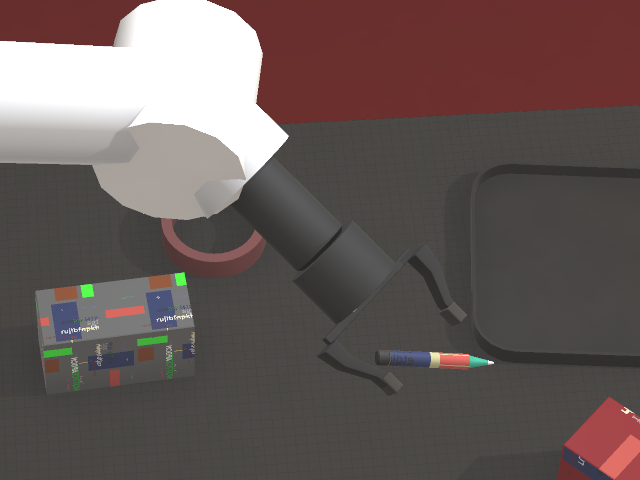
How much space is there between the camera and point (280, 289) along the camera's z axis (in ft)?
8.45

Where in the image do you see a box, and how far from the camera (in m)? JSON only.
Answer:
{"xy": [115, 333], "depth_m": 2.450}

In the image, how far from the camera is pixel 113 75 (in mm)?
2009

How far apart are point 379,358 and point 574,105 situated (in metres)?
1.51

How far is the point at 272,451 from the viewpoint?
8.109 feet

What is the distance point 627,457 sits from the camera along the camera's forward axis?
7.830 ft

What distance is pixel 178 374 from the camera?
251.0 centimetres

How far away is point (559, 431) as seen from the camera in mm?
2494

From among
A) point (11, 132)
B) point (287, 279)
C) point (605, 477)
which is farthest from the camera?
point (287, 279)

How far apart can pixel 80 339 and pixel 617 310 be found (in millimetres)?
483

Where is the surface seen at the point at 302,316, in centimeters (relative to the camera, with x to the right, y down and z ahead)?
(-1.5, 6.8, 255.9)

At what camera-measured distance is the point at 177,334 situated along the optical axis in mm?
2463

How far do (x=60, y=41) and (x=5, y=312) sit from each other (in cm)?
108.8

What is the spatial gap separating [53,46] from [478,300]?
0.68 metres

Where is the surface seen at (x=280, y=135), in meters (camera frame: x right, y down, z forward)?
(-0.028, -0.075, 2.072)

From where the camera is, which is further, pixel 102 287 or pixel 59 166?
pixel 59 166

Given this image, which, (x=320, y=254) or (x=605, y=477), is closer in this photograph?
(x=320, y=254)

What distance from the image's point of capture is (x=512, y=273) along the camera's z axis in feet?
8.51
